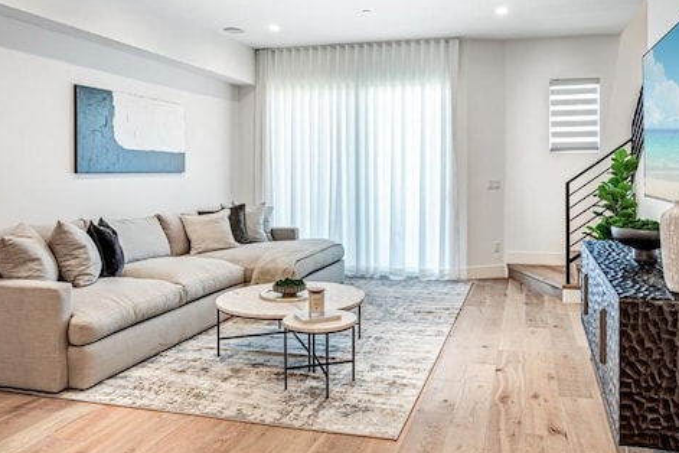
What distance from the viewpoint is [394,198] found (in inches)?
284

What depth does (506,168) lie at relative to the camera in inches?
289

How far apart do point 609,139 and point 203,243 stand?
459cm

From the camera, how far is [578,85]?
7106mm

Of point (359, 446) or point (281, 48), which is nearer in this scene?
point (359, 446)

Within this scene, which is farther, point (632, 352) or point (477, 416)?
point (477, 416)

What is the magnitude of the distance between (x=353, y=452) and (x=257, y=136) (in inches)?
214

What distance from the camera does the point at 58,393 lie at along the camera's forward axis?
346cm

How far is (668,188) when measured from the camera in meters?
3.45

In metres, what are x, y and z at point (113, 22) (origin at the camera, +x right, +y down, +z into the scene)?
(-1.84, -1.66, 4.98)

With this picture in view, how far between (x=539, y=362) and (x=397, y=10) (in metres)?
3.45

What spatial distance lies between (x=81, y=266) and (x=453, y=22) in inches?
167

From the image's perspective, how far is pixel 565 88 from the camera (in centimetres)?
713

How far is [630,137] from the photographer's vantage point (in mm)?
6832

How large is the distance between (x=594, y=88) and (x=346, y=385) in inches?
203

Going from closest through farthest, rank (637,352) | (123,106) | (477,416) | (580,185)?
(637,352) → (477,416) → (123,106) → (580,185)

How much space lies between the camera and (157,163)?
606 cm

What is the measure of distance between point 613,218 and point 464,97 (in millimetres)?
2659

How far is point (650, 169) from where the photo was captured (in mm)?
3842

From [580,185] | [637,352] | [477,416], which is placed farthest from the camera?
[580,185]

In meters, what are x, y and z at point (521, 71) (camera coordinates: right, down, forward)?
(2.11, -1.81, 7.22)

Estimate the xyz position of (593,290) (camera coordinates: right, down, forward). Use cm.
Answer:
(137, 35, 340)

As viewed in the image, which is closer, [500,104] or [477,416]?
[477,416]
